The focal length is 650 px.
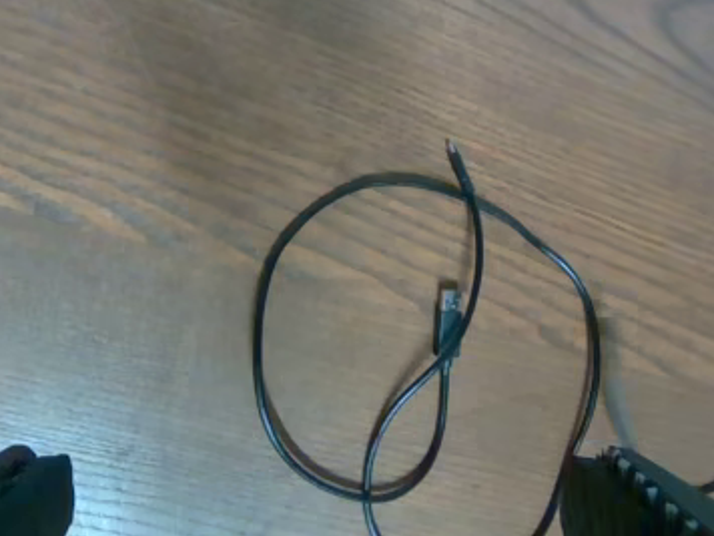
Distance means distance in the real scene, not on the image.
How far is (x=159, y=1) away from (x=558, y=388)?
1.082ft

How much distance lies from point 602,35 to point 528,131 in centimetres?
9.3

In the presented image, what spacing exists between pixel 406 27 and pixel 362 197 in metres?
0.111

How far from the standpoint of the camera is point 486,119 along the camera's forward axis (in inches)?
16.24

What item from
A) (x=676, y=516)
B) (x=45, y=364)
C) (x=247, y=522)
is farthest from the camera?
(x=247, y=522)

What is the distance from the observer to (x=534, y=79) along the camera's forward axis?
426 millimetres

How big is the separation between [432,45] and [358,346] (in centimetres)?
19.0

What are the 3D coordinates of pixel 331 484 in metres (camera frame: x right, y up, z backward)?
(-0.015, -0.121, -0.365)

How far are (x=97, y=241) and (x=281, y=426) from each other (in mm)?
140

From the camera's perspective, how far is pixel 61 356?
0.325 m

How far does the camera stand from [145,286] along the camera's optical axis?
0.341 metres

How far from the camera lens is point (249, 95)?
365mm

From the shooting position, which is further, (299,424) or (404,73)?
(404,73)

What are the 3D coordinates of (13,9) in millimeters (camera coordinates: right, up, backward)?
(-181, 136, -328)

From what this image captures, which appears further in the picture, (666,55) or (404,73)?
(666,55)

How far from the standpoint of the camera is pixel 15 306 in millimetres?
320

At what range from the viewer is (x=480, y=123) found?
1.347 feet

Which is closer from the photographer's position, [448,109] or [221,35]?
[221,35]

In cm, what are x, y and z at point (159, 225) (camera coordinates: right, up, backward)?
(-10.7, 2.3, -34.5)

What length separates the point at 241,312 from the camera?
1.167 feet

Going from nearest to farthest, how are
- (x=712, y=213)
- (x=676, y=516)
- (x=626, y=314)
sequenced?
(x=676, y=516) → (x=626, y=314) → (x=712, y=213)

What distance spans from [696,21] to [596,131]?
125 mm

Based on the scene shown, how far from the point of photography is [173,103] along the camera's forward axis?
1.153ft
